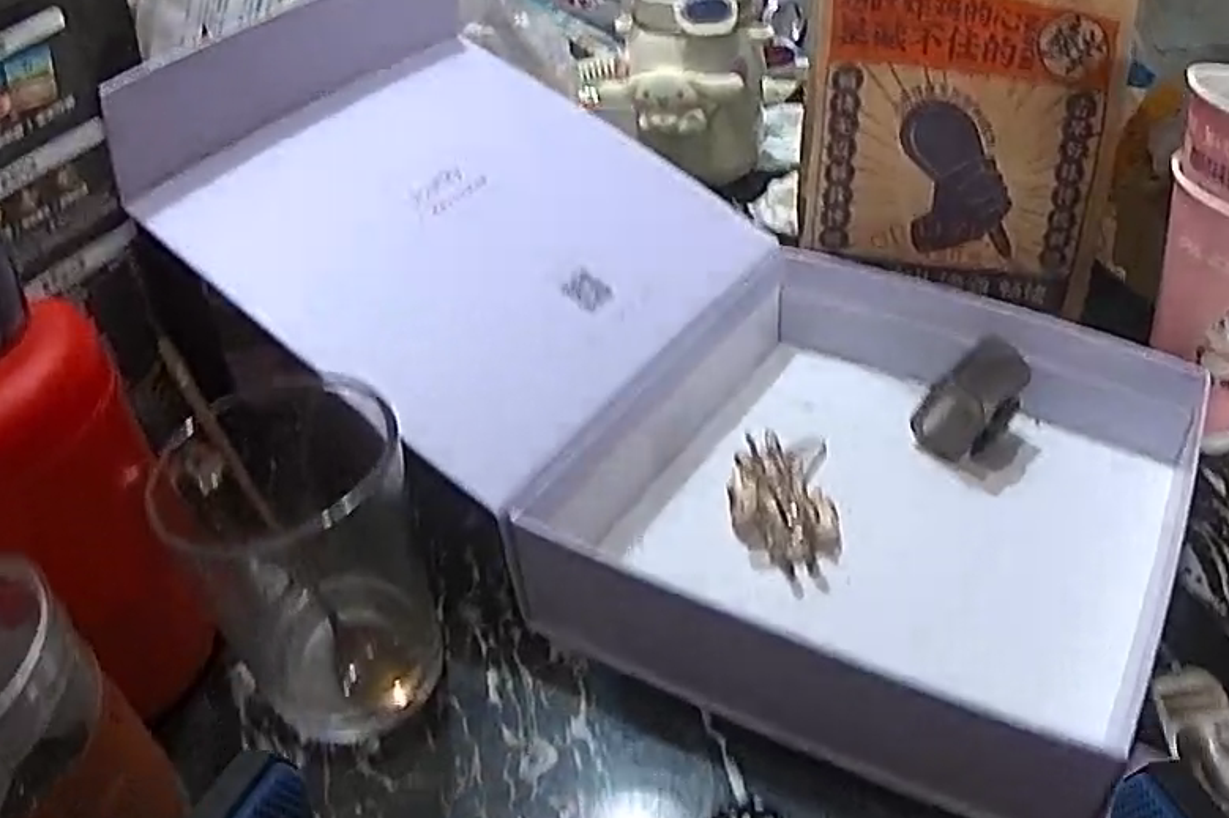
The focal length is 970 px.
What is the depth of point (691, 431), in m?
0.45
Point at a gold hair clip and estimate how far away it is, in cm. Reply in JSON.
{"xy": [788, 503], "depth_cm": 39.1}
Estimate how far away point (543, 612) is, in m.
0.37
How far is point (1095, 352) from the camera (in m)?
0.42
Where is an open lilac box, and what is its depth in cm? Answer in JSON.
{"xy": [819, 676], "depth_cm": 30.4}
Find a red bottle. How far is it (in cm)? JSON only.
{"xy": [46, 487], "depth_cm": 26.3}
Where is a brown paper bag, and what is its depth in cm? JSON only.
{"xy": [961, 109], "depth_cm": 43.1}
